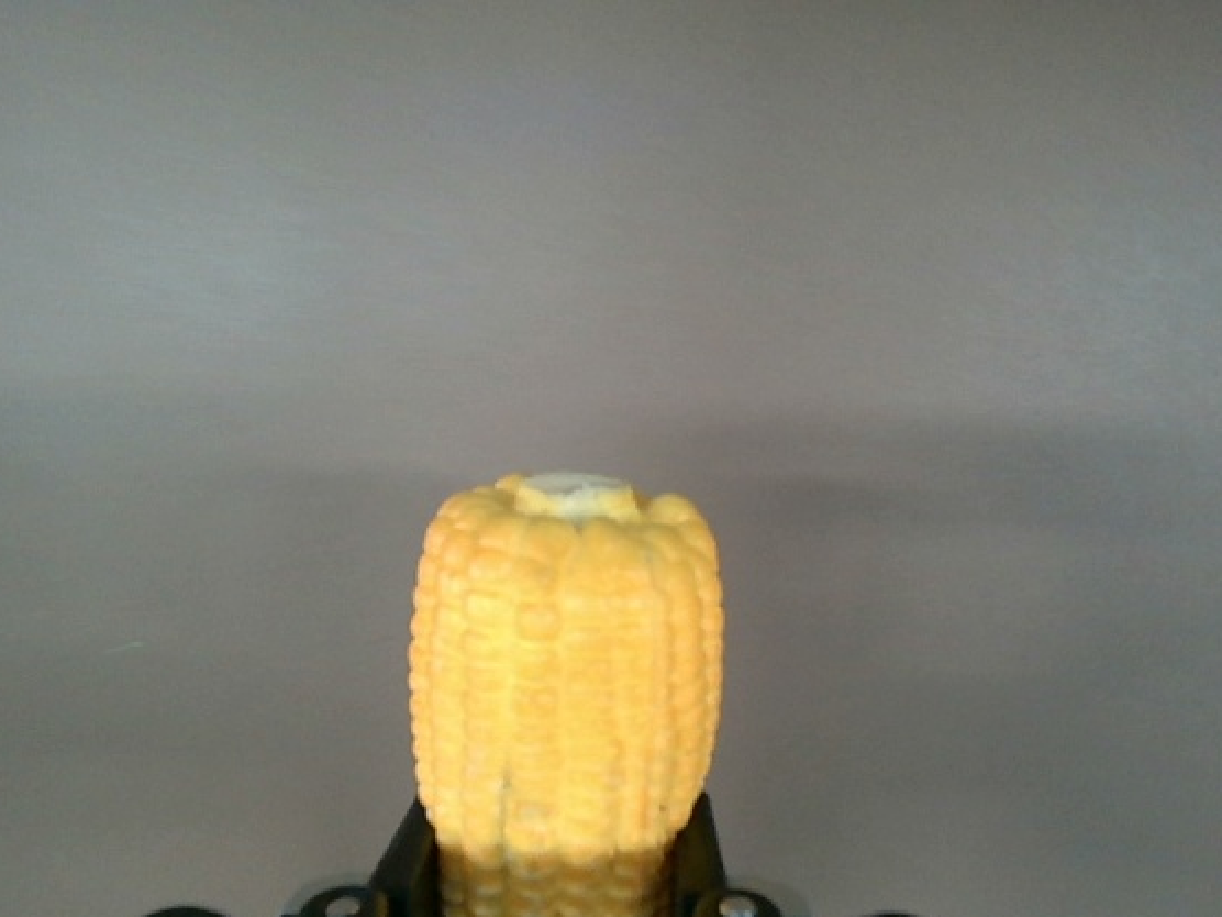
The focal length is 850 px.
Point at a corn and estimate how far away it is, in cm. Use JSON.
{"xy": [565, 605], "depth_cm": 11.1}
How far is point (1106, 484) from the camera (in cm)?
24.3
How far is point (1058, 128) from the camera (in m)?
0.223
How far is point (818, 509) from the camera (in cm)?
24.6
